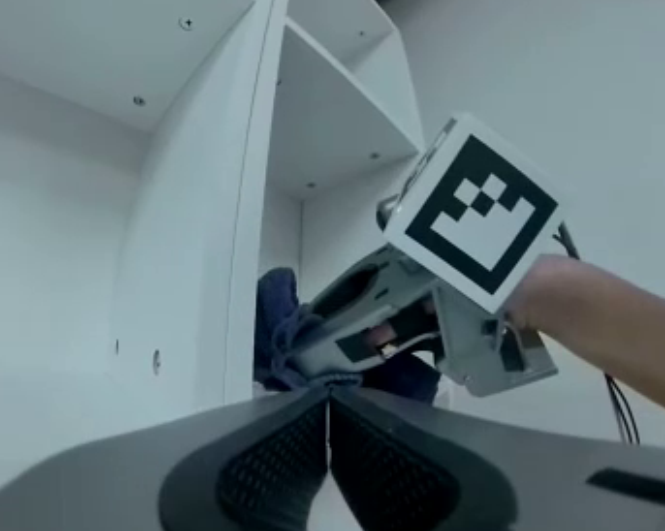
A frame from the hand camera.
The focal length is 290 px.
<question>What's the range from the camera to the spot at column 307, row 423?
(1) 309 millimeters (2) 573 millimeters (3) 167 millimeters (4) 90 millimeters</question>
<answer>(4)</answer>
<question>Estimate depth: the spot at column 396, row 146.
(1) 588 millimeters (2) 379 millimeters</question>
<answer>(2)</answer>
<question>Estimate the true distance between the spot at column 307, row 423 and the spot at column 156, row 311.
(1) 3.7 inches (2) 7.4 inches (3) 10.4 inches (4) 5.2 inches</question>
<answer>(4)</answer>
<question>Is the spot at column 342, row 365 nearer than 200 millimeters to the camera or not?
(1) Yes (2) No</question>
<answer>(1)</answer>
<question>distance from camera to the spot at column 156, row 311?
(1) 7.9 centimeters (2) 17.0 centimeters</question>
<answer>(2)</answer>
